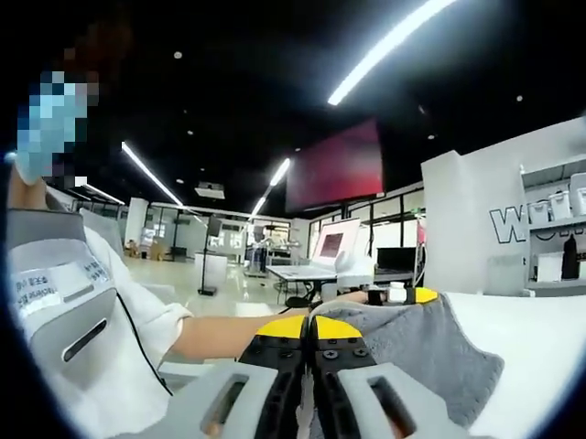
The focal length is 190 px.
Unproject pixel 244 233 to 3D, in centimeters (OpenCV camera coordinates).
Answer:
(-186.7, 14.6, 581.1)

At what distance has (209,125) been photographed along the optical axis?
7.942ft

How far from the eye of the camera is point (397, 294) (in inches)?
11.54

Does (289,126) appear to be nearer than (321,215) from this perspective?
Yes

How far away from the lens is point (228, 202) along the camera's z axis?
19.055ft

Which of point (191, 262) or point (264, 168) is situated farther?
point (191, 262)

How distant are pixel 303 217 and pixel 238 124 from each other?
3390mm

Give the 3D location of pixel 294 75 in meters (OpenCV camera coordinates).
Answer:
(-0.118, -1.679, 1.616)

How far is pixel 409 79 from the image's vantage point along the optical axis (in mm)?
1420

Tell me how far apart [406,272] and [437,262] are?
521 mm

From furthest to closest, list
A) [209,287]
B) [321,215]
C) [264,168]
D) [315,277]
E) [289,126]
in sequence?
[321,215] > [264,168] > [209,287] > [289,126] > [315,277]

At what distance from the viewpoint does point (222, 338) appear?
0.276 metres

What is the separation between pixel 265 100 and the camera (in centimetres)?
201.7

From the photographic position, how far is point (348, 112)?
2.177 m

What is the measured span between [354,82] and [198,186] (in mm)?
4851

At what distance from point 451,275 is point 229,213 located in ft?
19.685

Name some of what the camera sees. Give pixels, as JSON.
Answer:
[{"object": "grey towel", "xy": [417, 352]}]

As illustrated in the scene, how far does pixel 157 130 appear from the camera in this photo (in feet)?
7.308
